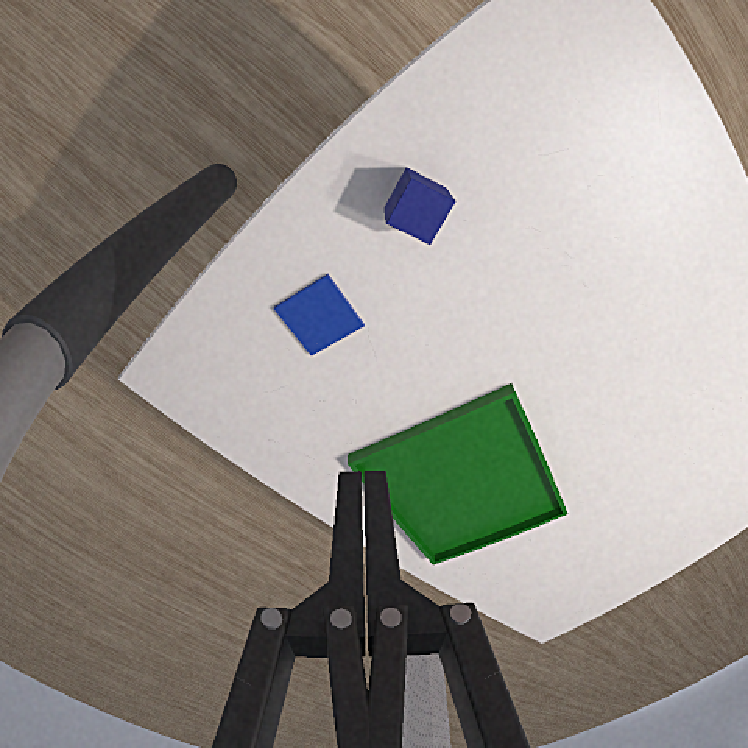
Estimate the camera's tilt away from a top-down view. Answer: 34 degrees.
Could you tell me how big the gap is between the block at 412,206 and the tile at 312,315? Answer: 7.2 cm.
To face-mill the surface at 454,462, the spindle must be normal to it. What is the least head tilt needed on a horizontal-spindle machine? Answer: 90 degrees.
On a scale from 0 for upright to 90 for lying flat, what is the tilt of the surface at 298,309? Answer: 90 degrees.
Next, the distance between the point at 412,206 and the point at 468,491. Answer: 34.2 cm.
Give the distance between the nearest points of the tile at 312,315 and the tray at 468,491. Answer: 12.3 cm.
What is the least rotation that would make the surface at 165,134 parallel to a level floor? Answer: 0 degrees.
